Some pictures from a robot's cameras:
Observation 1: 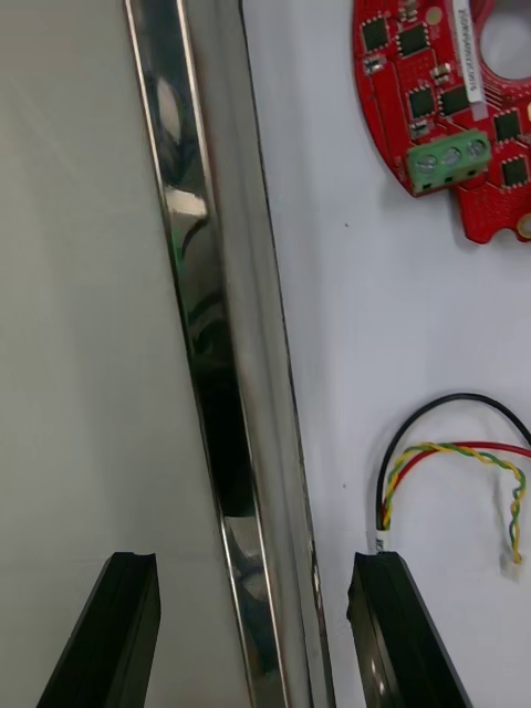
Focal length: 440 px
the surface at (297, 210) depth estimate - 11.6 cm
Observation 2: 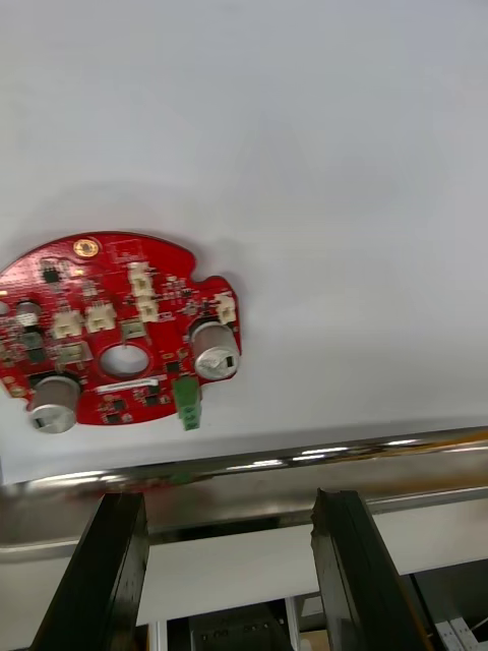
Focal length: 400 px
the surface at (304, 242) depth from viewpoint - 15.3 cm
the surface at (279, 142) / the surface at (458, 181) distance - 7.6 cm
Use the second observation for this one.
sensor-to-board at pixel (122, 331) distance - 14.3 cm
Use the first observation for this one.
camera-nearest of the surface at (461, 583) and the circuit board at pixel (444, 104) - The circuit board at pixel (444, 104)
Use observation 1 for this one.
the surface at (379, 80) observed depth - 10.5 cm
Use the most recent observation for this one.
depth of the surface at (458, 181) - 15.5 cm
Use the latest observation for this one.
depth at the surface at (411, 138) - 14.3 cm
